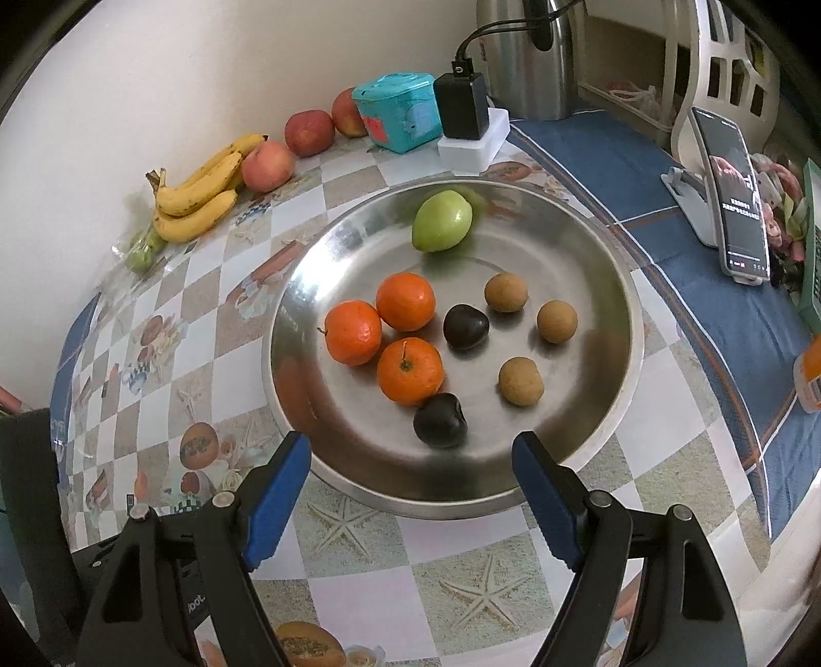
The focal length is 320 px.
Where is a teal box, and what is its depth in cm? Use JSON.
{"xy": [397, 113], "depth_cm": 26.5}
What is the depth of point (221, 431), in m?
0.21
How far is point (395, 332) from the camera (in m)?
0.21
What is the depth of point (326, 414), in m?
0.19
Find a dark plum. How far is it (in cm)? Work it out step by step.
Position in the image: (440, 420)
Edge pixels: (430, 396), (448, 449)
Size in pixels = sqrt((448 - 430)**2 + (449 - 396)**2) = 56 px
True size ~ 3.0 cm
Depth = focal length * true size / size in pixels = 320 * 3.0 / 56 = 17.1 cm
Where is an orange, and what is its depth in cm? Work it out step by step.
Position in the image: (410, 371)
Edge pixels: (379, 386), (439, 355)
Size in pixels = sqrt((439 - 379)**2 + (386 - 355)**2) = 68 px
True size ~ 3.7 cm
Depth = focal length * true size / size in pixels = 320 * 3.7 / 68 = 17.4 cm
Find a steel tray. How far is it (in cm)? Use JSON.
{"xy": [605, 425], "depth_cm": 12.2}
